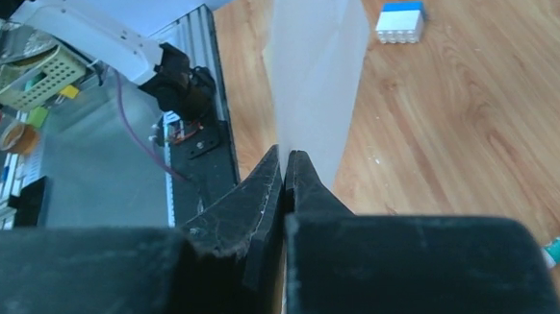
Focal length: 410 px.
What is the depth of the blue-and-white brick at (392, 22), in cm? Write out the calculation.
True size ≈ 7.1 cm
Edges: (377, 22), (422, 22)
Size in the image = 422 - 377 = 45 px
Depth = focal length * true size / size in the image = 410 * 7.1 / 45 = 64.7 cm
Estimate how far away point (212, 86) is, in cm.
78.3
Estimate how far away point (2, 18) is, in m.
0.508
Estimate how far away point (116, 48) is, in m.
0.598
